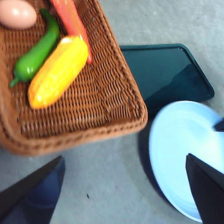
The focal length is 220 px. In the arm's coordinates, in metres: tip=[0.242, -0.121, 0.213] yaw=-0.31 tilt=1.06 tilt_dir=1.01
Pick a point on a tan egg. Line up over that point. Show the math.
Tan egg: pixel (14, 13)
Spot straight below the gripper: (60, 223)
Error right in the image: about -0.128 m
Error up in the image: about 0.264 m
Image right, in the arm's axes = (cos(yaw), sin(yaw)) = (cos(-0.31), sin(-0.31)) = (0.952, -0.305)
Image up, in the arm's axes = (-sin(yaw), cos(yaw)) = (0.305, 0.952)
Move = error right * image right + error up * image up = -0.128 * (0.952, -0.305) + 0.264 * (0.305, 0.952) = (-0.041, 0.290) m
New position = tip + move = (0.242, -0.121) + (-0.041, 0.290) = (0.201, 0.169) m
Length of the move = sqrt((-0.041)^2 + 0.290^2) = 0.293 m
Lined up before moving (within 0.02 m)? 0.293 >= 0.02, so no
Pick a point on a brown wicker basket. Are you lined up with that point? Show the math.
Brown wicker basket: pixel (118, 112)
Spot straight below the gripper: (60, 223)
Error right in the image: about 0.055 m
Error up in the image: about 0.153 m
Image right, in the arm's axes = (cos(yaw), sin(yaw)) = (cos(-0.31), sin(-0.31)) = (0.952, -0.305)
Image up, in the arm's axes = (-sin(yaw), cos(yaw)) = (0.305, 0.952)
Move = error right * image right + error up * image up = 0.055 * (0.952, -0.305) + 0.153 * (0.305, 0.952) = (0.099, 0.129) m
New position = tip + move = (0.242, -0.121) + (0.099, 0.129) = (0.341, 0.008) m
Length of the move = sqrt(0.099^2 + 0.129^2) = 0.163 m
Lined up (within 0.02 m)? 0.163 >= 0.02, so no
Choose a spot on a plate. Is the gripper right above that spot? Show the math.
Plate: pixel (190, 146)
Spot straight below the gripper: (60, 223)
Error right in the image: about 0.216 m
Error up in the image: about 0.142 m
Image right, in the arm's axes = (cos(yaw), sin(yaw)) = (cos(-0.31), sin(-0.31)) = (0.952, -0.305)
Image up, in the arm's axes = (-sin(yaw), cos(yaw)) = (0.305, 0.952)
Move = error right * image right + error up * image up = 0.216 * (0.952, -0.305) + 0.142 * (0.305, 0.952) = (0.249, 0.069) m
New position = tip + move = (0.242, -0.121) + (0.249, 0.069) = (0.491, -0.052) m
Length of the move = sqrt(0.249^2 + 0.069^2) = 0.258 m
Lined up (within 0.02 m)? 0.258 >= 0.02, so no
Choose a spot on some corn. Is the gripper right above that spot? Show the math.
Corn: pixel (58, 71)
Spot straight below the gripper: (60, 223)
Error right in the image: about -0.047 m
Error up in the image: about 0.172 m
Image right, in the arm's axes = (cos(yaw), sin(yaw)) = (cos(-0.31), sin(-0.31)) = (0.952, -0.305)
Image up, in the arm's axes = (-sin(yaw), cos(yaw)) = (0.305, 0.952)
Move = error right * image right + error up * image up = -0.047 * (0.952, -0.305) + 0.172 * (0.305, 0.952) = (0.008, 0.178) m
New position = tip + move = (0.242, -0.121) + (0.008, 0.178) = (0.250, 0.057) m
Length of the move = sqrt(0.008^2 + 0.178^2) = 0.178 m
Lined up (within 0.02 m)? 0.178 >= 0.02, so no
